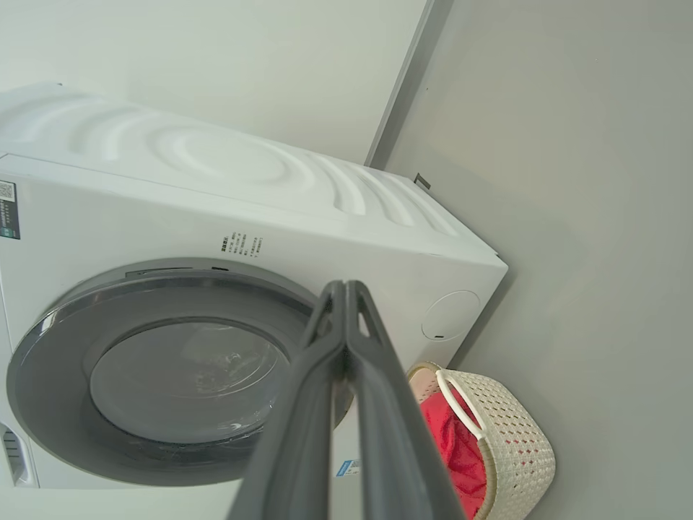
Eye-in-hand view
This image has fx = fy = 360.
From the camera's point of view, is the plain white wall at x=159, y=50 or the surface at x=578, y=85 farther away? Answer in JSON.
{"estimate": "plain white wall at x=159, y=50"}
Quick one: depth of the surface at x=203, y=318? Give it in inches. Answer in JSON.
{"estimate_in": 17.8}
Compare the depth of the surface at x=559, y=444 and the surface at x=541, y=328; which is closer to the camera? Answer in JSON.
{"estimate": "surface at x=559, y=444"}
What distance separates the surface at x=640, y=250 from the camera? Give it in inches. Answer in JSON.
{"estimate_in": 17.3}
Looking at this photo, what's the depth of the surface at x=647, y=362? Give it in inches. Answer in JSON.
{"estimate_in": 15.6}
